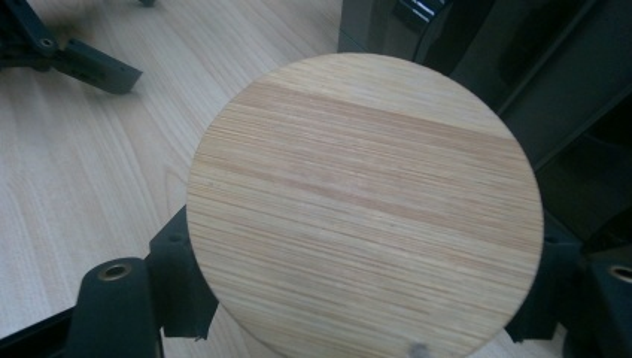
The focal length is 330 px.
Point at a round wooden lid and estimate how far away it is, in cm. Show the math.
Location: (365, 211)
Edge pixels: (188, 205), (540, 205)
Size in the image = 540 - 188 = 352 px
Physical size: about 6.7 cm
Distance = focal length * physical size / size in the image = 330 * 6.7 / 352 = 6.3 cm
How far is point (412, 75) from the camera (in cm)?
7.2
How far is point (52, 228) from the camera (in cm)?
17.5
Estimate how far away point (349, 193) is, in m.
0.06
